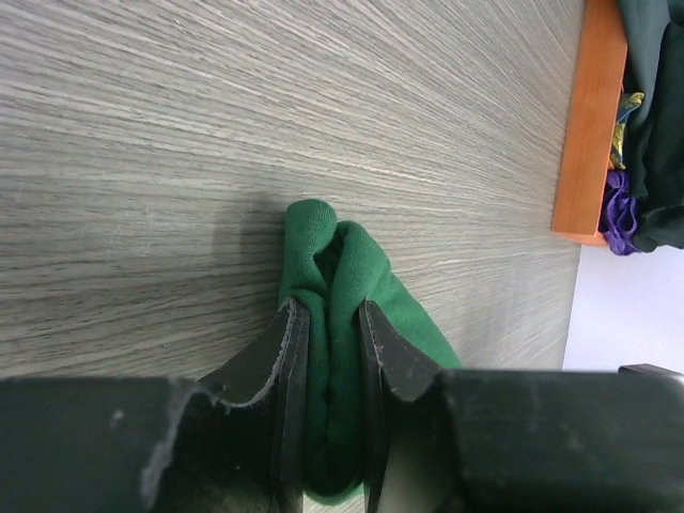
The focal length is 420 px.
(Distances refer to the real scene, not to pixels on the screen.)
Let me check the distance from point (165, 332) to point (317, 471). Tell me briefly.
About 6.7 cm apart.
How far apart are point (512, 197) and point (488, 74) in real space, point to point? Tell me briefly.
Best guess: 11.9 cm.
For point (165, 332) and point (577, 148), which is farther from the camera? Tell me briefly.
Point (577, 148), I'd say.
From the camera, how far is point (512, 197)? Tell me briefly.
37.7 cm.
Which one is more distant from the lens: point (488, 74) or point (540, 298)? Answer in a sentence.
Point (540, 298) is further.
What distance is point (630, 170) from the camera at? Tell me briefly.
About 50.3 cm from the camera.
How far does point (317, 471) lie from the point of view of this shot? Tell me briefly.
Close to 10.2 cm.
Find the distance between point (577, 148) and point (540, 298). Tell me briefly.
Close to 18.3 cm.
